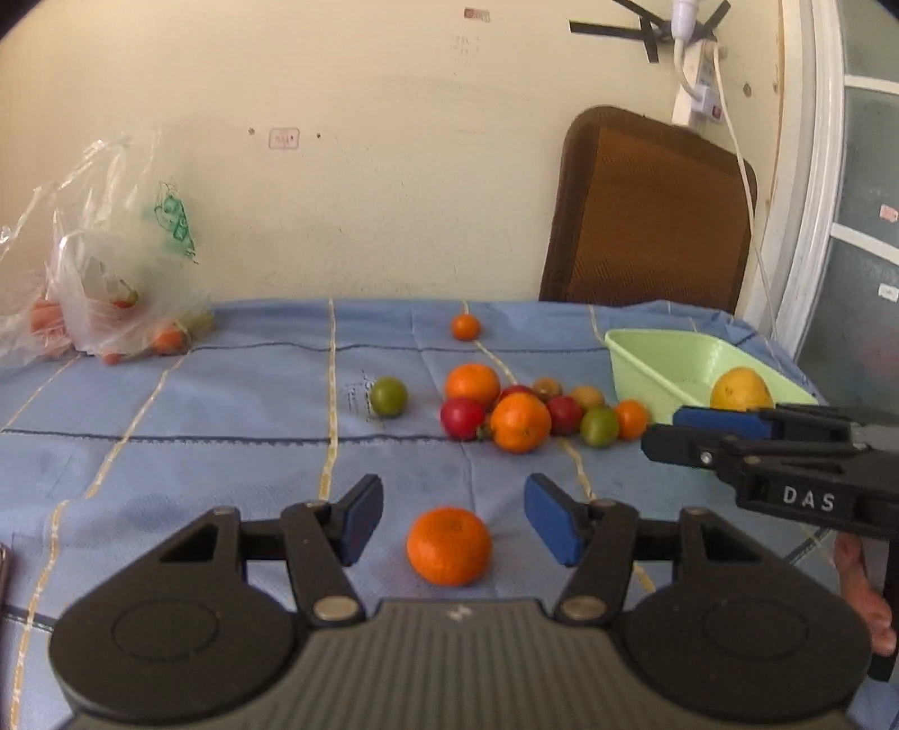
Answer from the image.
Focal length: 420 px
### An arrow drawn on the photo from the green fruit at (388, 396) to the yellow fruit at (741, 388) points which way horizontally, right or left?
right

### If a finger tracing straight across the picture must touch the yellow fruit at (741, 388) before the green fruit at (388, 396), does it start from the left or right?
right

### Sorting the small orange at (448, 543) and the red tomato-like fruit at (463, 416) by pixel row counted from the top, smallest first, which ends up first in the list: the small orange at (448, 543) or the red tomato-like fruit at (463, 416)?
the red tomato-like fruit

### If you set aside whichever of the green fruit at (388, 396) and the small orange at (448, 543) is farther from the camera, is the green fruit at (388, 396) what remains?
no

